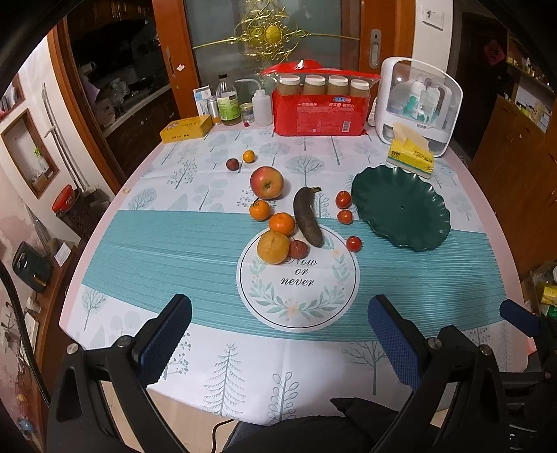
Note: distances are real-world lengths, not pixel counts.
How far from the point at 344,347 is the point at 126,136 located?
172.8cm

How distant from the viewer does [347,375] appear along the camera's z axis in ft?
0.810

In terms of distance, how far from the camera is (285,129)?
59.0 centimetres

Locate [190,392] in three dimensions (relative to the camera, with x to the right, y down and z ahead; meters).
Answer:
(-0.129, 0.233, 0.237)

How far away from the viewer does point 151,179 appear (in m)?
0.541

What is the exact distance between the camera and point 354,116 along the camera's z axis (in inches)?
21.27

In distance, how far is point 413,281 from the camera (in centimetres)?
32.0

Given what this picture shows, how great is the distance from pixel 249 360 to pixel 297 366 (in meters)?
0.069

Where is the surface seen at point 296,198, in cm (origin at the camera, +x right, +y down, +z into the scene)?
(3.7, -7.4, 41.3)

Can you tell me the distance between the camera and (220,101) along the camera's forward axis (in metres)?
0.616

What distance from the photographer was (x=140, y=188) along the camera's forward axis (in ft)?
1.717

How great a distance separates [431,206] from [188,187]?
0.594 meters

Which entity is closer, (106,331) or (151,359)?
(151,359)

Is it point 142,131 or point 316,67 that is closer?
point 316,67

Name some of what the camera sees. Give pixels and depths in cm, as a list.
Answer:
- yellow box (186,128): 63.4 cm
- yellow tissue pack (411,155): 46.2 cm
- blackened banana (307,221): 37.5 cm
- red apple (266,182): 41.4 cm
- dark plum (232,164): 50.5 cm
- empty dark green scalloped plate (400,207): 41.1 cm

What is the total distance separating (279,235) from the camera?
0.344 m

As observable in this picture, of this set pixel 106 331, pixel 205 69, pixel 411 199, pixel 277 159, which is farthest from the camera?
pixel 205 69

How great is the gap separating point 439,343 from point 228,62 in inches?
35.60
